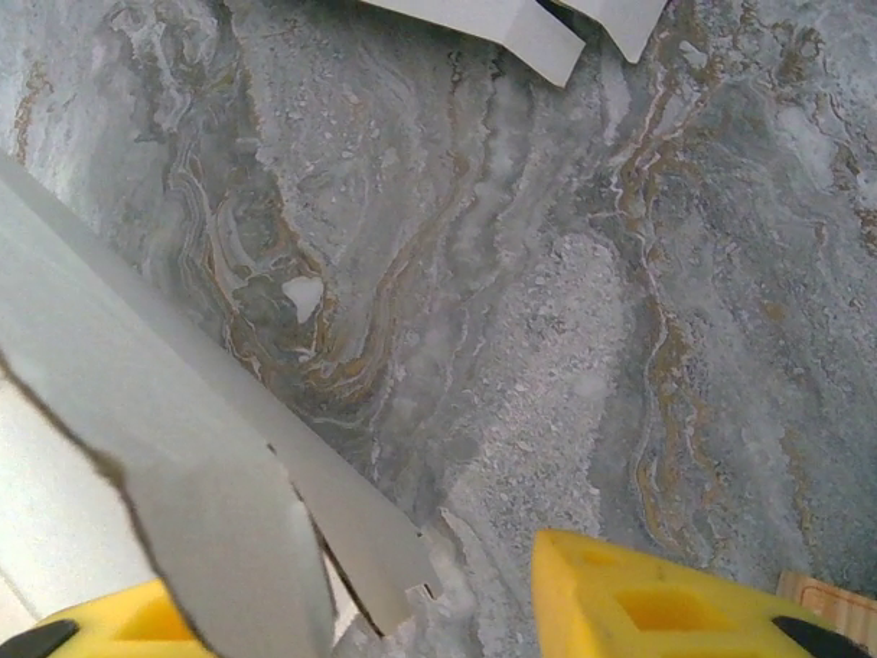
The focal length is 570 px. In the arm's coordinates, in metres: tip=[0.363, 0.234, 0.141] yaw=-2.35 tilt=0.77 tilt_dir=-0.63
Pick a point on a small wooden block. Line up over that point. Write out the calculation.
Small wooden block: pixel (845, 609)
Where the gripper would land: (468, 545)
Error right in the picture: about 0.117 m
Error up in the picture: about -0.020 m
Picture right, in the arm's axes = (cos(yaw), sin(yaw)) = (cos(-2.35), sin(-2.35)) = (-0.703, -0.711)
Picture up, in the arm's axes = (-sin(yaw), cos(yaw)) = (0.711, -0.703)
Move = error right * picture right + error up * picture up = 0.117 * (-0.703, -0.711) + (-0.020) * (0.711, -0.703) = (-0.096, -0.069) m
Target = tip + move = (0.363, 0.234) + (-0.096, -0.069) = (0.267, 0.165) m
Length of the move = sqrt((-0.096)^2 + (-0.069)^2) = 0.118 m
Lined up before moving (within 0.02 m)? 0.118 >= 0.02, so no
